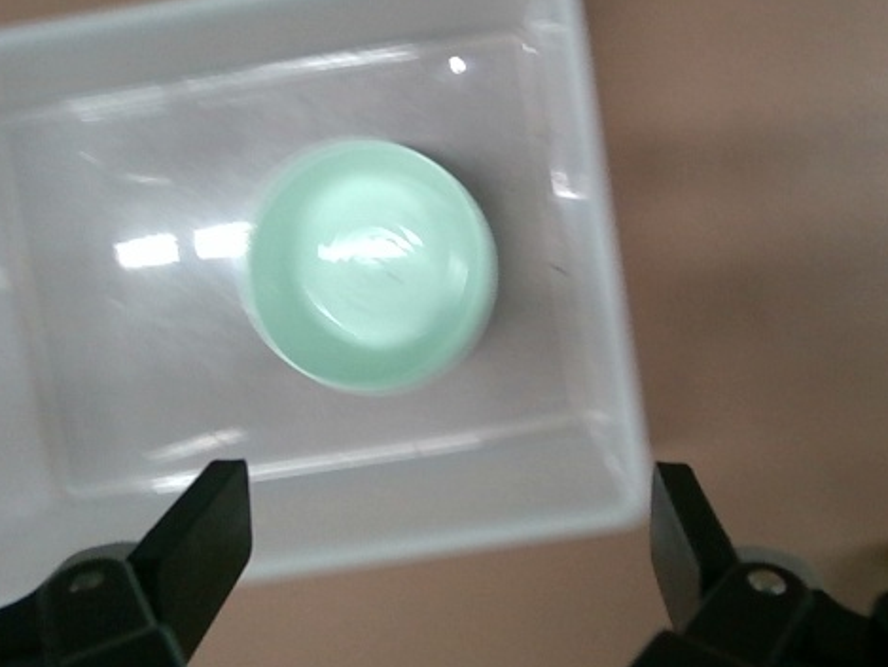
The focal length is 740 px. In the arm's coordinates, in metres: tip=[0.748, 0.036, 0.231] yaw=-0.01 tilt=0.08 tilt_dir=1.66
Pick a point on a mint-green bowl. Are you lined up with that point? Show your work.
Mint-green bowl: at (370, 254)
Where the gripper would land: (482, 346)
Gap right in the picture ≈ -0.057 m
Gap up in the picture ≈ 0.051 m
Picture right, in the arm's axes = (cos(yaw), sin(yaw)) = (cos(-0.01), sin(-0.01)) = (1.000, -0.010)
Picture up, in the arm's axes = (-sin(yaw), cos(yaw)) = (0.010, 1.000)
Move = gap right · picture right + gap up · picture up = -0.057 · (1.000, -0.010) + 0.051 · (0.010, 1.000) = (-0.056, 0.052) m
New position = tip + move = (0.748, 0.036) + (-0.056, 0.052) = (0.692, 0.088) m
Distance to move = √((-0.056)² + 0.052²) = 0.076 m
Lined up (within 0.02 m)? 0.076 ≥ 0.02, so no
